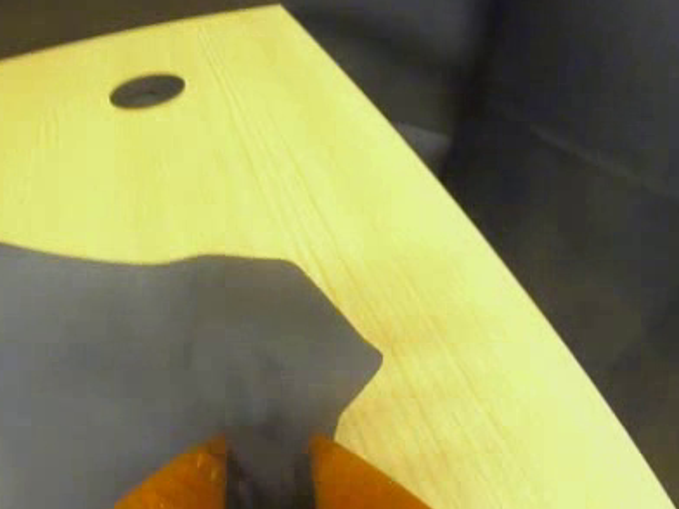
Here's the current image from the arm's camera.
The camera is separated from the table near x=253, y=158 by 28 centimeters.
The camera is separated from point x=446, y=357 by 20 centimeters.
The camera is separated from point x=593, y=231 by 43 centimeters.
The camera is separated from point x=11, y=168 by 28 centimeters.
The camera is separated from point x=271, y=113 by 32 centimeters.
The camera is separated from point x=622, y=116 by 38 centimeters.
